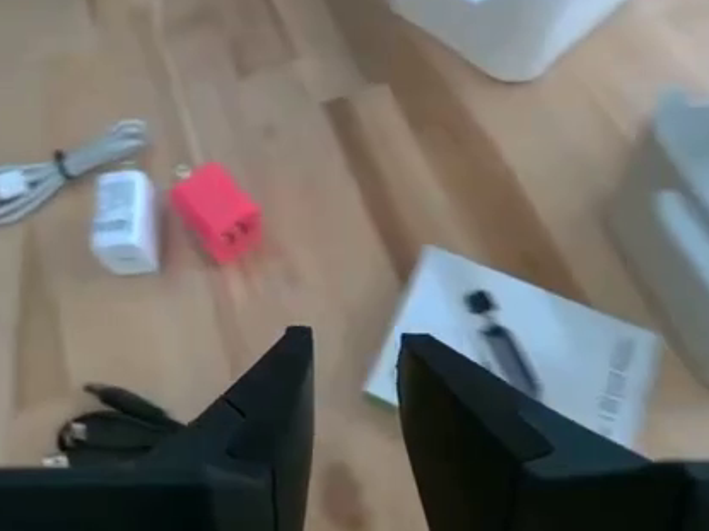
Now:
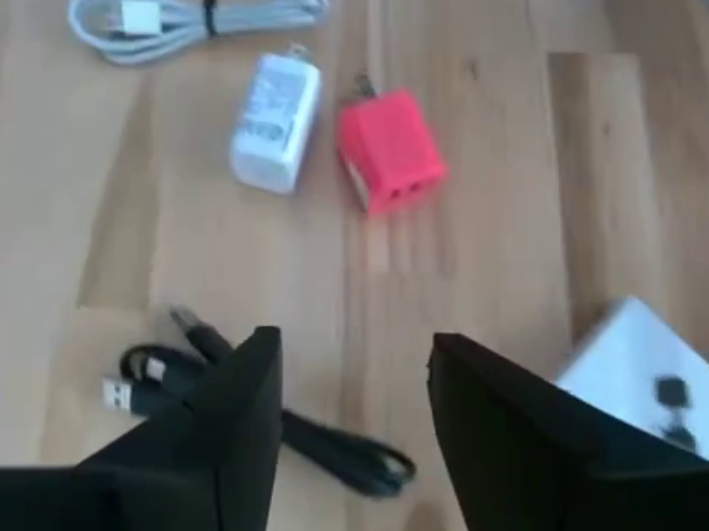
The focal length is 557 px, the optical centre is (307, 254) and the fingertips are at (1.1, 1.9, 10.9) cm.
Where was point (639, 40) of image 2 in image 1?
[386, 72]
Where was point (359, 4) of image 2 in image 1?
[174, 120]
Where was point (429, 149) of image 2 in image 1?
[240, 194]
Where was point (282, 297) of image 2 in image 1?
[173, 348]
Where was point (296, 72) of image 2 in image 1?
[124, 179]
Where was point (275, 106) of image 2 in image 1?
[115, 207]
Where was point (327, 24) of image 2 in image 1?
[153, 142]
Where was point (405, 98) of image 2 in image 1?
[214, 166]
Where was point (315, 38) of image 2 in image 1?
[146, 155]
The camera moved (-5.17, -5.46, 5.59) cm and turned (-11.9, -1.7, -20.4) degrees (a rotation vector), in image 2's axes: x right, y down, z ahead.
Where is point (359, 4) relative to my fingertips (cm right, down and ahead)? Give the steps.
Match in image 1: (174, 120)
Lens distortion: small
With the camera's turn undone = (174, 120) rotated by (11.9, 1.7, 20.4) degrees = (261, -47)
Shift in x = 261 - 359 = -98 px
Pixels from centre = 261 - 307 = -46 px
Depth = (focal length * move right - pixels from centre * move ahead) / shift = (557 * (-5.17) - (-46) * 5.59) / (-98) = (-2879.69 - (-257.14)) / (-98) = -2622.55 / (-98) = 26.8 cm
Right of the camera = (x - centre x) * depth / focal length = (359 - 307) * 26.8 / 557 = 2.5 cm
Down from the camera = (y - centre y) * depth / focal length = (4 - 254) * 26.8 / 557 = -12.0 cm
From the fingertips = (right, down, depth) - fingertips = (2.5, -12.0, 26.8) - (1.1, 1.9, 10.9) = (1.4, -13.9, 15.9) cm
Between the fingers? no
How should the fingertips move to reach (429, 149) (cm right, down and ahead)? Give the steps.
Match in image 1: (240, 194)
Lens distortion: small
With the camera's turn undone = (240, 194) rotated by (11.9, 1.7, 20.4) degrees = (301, 57)
Shift in x = 301 - 429 = -128 px
Pixels from centre = 301 - 307 = -6 px
Depth = (focal length * move right - pixels from centre * move ahead) / shift = (557 * (-5.17) - (-6) * 5.59) / (-128) = (-2879.69 - (-33.54)) / (-128) = -2846.15 / (-128) = 22.2 cm
Right of the camera = (x - centre x) * depth / focal length = (429 - 307) * 22.2 / 557 = 4.9 cm
Down from the camera = (y - centre y) * depth / focal length = (149 - 254) * 22.2 / 557 = -4.2 cm
From the fingertips = (right, down, depth) - fingertips = (4.9, -4.2, 22.2) - (1.1, 1.9, 10.9) = (3.8, -6.1, 11.3) cm
Between the fingers? no
